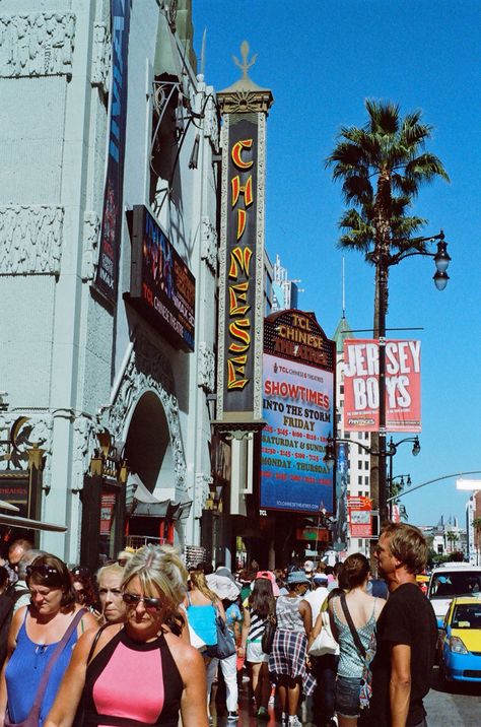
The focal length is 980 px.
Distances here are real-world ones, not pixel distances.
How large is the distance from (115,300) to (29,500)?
4.99 m

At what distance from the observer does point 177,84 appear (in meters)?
23.7

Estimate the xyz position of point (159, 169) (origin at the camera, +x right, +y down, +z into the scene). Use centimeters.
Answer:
(-213, -514, 2602)

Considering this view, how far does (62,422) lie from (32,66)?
265 inches

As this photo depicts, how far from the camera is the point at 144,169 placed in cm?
2228

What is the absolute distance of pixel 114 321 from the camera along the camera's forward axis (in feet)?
64.7

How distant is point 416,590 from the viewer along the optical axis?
5316 millimetres

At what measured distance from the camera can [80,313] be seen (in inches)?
692

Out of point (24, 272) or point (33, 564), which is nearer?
point (33, 564)

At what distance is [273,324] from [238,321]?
50.5ft

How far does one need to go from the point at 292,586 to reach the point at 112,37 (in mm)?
11884

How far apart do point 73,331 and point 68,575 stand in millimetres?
11882

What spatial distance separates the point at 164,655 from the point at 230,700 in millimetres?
9567

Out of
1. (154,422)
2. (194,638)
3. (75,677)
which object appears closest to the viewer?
(75,677)

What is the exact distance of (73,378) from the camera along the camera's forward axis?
17.1 m

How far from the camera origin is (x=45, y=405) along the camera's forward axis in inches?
668

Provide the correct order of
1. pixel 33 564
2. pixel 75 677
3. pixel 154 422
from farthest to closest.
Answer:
pixel 154 422 > pixel 33 564 > pixel 75 677

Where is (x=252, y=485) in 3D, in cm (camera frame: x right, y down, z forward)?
(49, 516, 4153)

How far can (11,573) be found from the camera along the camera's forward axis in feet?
31.5

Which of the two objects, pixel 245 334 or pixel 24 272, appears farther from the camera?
pixel 245 334

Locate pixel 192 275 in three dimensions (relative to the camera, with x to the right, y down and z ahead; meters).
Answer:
(-1.31, -2.38, 26.67)

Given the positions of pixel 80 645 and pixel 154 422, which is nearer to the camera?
pixel 80 645

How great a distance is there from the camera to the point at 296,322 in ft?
149
